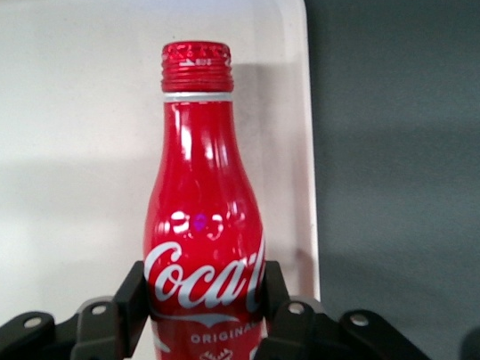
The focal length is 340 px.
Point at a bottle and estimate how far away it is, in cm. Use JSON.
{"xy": [203, 246], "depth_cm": 12.5}
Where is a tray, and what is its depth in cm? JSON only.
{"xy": [48, 96], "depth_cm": 18.9}
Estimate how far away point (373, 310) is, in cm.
18.6
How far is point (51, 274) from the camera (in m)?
0.198
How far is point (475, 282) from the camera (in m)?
0.180
